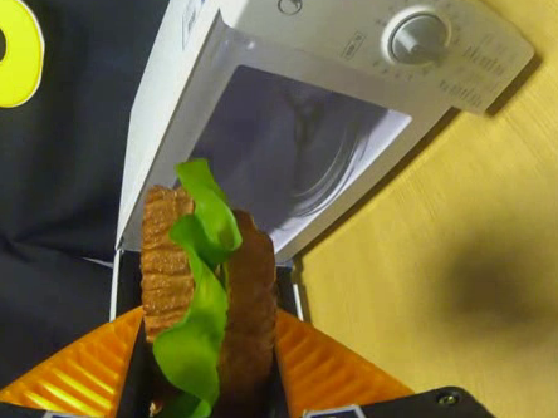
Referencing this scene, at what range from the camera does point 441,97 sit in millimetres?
281

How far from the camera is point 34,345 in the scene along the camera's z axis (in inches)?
37.07

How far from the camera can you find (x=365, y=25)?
0.208 m

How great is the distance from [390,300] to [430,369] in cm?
10.1

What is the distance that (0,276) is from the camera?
0.860 meters

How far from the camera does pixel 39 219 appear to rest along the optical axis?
0.857 m

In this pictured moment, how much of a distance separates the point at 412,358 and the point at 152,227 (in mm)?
343

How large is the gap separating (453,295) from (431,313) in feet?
0.104

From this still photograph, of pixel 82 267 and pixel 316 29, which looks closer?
pixel 316 29

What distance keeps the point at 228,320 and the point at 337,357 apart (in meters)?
0.035

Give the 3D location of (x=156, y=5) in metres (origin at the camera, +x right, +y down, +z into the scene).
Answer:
(-0.182, -0.357, 0.531)

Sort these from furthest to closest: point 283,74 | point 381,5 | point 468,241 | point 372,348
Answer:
point 372,348
point 468,241
point 283,74
point 381,5

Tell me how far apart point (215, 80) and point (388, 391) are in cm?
23.7

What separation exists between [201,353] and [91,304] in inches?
38.12

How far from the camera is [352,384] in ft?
0.320

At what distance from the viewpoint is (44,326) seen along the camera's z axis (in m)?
0.928

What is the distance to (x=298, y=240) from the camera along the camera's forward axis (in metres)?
0.526

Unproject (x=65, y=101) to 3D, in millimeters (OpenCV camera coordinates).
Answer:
(-393, -220, 647)

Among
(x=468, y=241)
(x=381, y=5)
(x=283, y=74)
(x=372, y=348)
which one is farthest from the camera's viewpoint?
(x=372, y=348)

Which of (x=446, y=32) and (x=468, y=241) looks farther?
(x=468, y=241)

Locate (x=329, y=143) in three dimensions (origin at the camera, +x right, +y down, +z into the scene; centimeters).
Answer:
(5.6, -7.8, 42.8)

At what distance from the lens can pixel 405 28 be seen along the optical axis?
210 mm

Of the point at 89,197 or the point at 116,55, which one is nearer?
the point at 116,55
